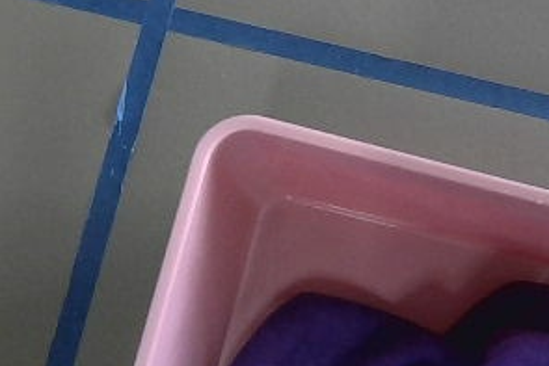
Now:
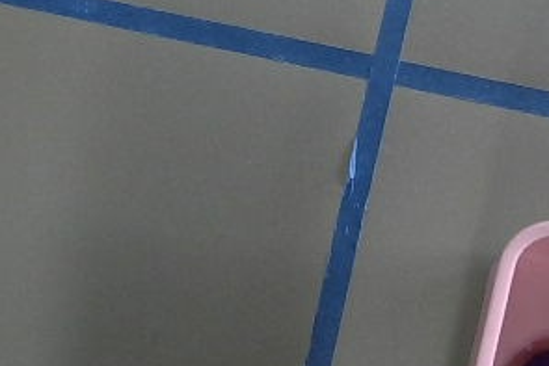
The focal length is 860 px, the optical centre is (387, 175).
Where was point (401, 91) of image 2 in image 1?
[174, 37]
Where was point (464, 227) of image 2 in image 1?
hidden
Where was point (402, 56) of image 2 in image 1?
[178, 3]
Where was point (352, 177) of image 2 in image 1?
[120, 119]
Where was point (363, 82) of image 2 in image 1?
[137, 27]
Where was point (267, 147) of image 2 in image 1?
[34, 88]
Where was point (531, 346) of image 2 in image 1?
[292, 287]
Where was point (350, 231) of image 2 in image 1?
[115, 172]
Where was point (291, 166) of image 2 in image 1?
[58, 107]
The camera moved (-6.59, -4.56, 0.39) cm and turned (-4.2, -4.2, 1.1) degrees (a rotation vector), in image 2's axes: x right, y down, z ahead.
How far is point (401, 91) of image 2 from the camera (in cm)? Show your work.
Match in image 1: (174, 37)
Lens distortion: small
Corrected for the turn = (174, 37) rotated by (4.2, 4.2, -1.1) degrees = (234, -22)
Parallax in x = 234 - 401 = -167 px
Pixels from centre = 234 - 387 = -153 px
Depth = (focal length * move right - pixels from centre * move ahead) / parallax = (860 * (-6.59) - (-153) * 0.39) / (-167) = (-5667.4 - (-59.67)) / (-167) = -5607.73 / (-167) = 33.6 cm
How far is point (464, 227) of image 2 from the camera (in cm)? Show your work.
Match in image 1: hidden, so can't triangulate
Depth ~ 33.3 cm
